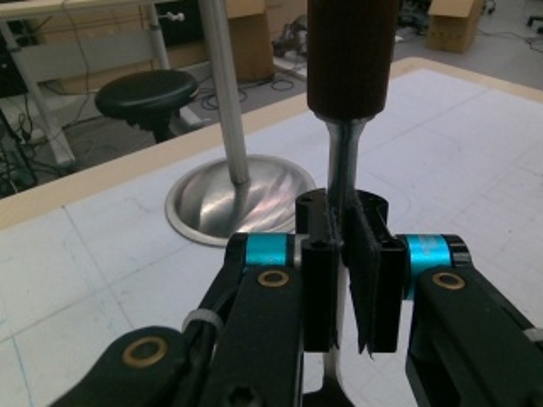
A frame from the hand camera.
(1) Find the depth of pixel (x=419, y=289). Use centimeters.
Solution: 6.8 cm
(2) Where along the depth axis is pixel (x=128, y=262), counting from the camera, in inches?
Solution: 12.4 in
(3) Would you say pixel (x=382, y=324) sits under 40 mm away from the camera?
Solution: No
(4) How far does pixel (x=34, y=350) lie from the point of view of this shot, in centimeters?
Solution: 25.8 cm
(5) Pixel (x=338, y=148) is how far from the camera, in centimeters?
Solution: 9.3 cm
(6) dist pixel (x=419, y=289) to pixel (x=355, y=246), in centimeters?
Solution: 2.5 cm
